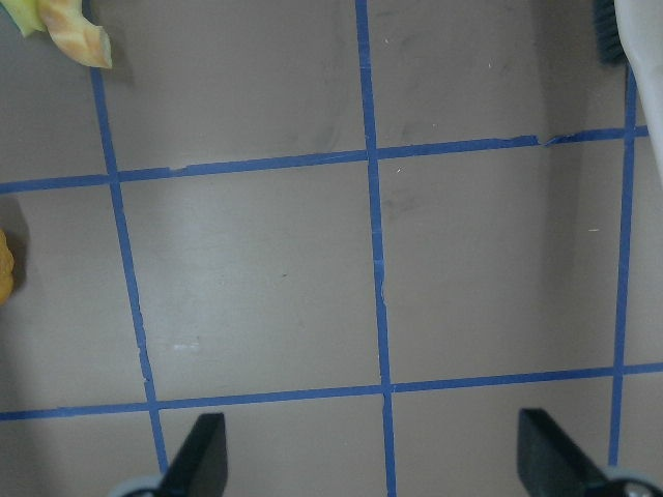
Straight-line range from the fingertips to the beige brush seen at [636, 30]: 38cm.
